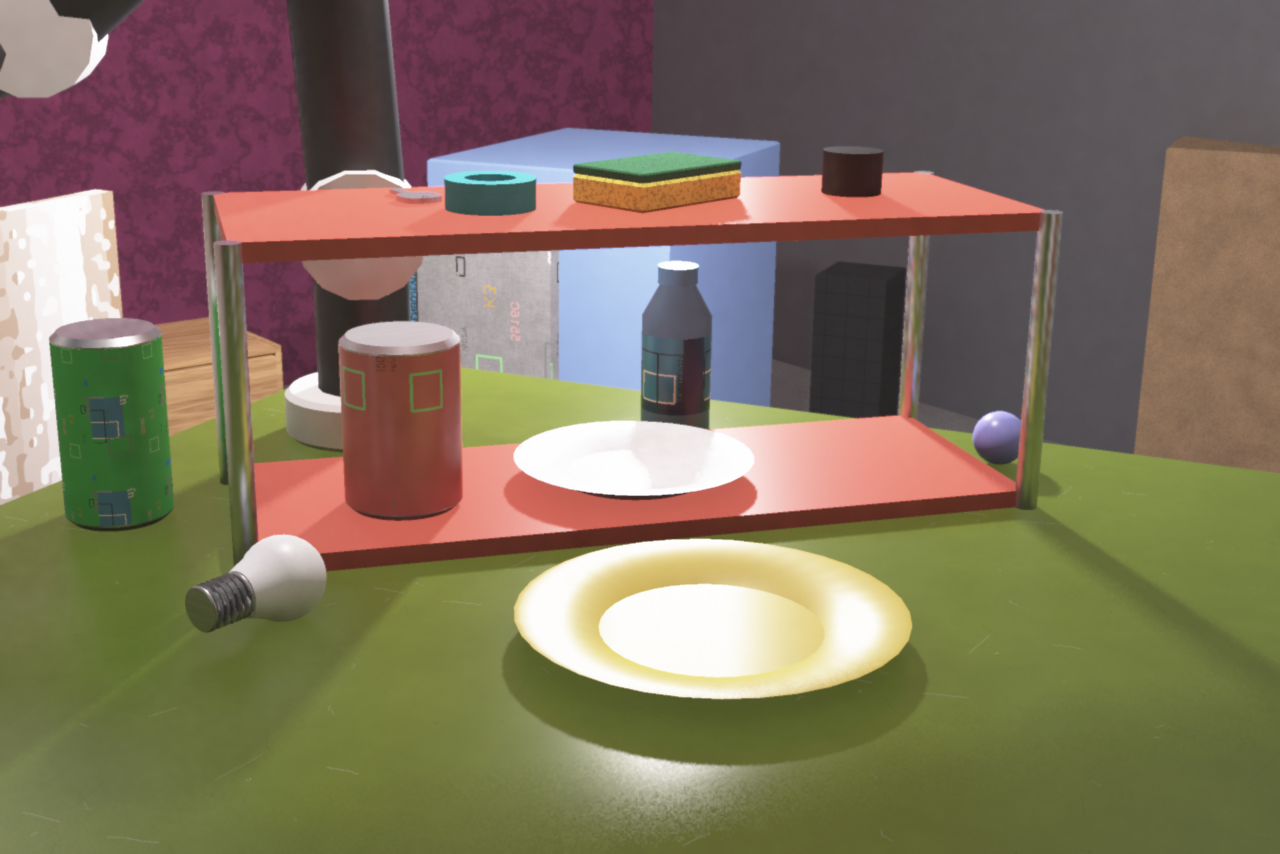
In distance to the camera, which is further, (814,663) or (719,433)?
(719,433)

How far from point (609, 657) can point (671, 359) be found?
1.371 feet

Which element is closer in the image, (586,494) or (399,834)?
(399,834)

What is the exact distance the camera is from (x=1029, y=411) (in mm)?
1048

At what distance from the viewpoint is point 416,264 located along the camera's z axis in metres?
1.14

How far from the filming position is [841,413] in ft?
14.33

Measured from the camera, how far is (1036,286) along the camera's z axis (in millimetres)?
1026

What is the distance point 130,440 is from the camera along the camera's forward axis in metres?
0.99

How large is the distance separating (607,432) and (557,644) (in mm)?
334

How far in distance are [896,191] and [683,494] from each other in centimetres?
25.1

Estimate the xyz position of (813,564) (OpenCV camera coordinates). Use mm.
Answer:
(100, 79, 934)

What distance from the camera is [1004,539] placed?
101.4 centimetres

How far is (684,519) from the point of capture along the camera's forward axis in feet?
3.30

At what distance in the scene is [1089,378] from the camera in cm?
423.1

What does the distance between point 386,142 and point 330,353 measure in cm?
15.7

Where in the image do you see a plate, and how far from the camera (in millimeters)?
[712,619], 878 millimeters

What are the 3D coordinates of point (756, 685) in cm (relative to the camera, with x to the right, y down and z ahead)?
(5.6, 12.5, 78.4)

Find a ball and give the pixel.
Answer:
[997, 438]

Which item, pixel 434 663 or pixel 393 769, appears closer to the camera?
pixel 393 769
